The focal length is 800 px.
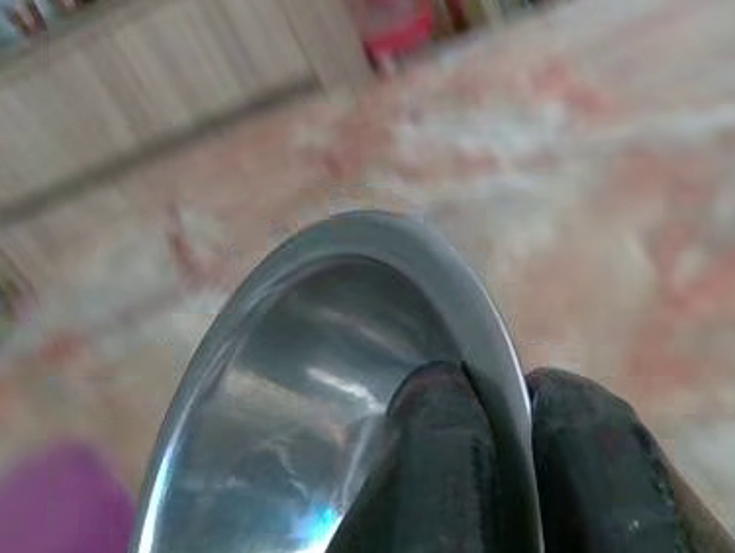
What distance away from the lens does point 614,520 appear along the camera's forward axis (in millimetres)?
63

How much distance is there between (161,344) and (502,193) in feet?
0.778

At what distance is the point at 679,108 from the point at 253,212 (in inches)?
13.11

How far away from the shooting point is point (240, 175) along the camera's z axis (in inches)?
29.28

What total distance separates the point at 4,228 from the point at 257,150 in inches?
20.62

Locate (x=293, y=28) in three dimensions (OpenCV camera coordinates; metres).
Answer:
(-0.082, -0.278, 0.933)

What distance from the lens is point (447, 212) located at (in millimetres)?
495

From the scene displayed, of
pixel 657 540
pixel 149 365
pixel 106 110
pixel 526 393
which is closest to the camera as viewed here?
pixel 657 540

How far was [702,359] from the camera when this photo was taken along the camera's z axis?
0.293 meters

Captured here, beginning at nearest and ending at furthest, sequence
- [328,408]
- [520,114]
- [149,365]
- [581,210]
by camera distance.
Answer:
[328,408]
[581,210]
[149,365]
[520,114]

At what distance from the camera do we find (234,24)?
3.075 feet

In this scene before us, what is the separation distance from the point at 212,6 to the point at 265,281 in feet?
2.735

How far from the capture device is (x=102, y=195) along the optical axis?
1084 mm

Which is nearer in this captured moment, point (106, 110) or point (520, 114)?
point (520, 114)

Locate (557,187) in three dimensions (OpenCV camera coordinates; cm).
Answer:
(11.0, -5.1, 45.8)

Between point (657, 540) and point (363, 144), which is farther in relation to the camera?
point (363, 144)

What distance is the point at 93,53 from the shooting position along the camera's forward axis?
3.209 feet

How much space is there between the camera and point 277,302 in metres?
0.164

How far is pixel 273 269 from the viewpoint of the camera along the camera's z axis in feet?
0.539

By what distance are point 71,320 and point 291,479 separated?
511 mm

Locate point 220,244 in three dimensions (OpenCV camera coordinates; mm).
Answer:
(-112, -23, 626)

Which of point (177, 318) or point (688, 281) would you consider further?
point (177, 318)

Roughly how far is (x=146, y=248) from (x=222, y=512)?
55.1 centimetres
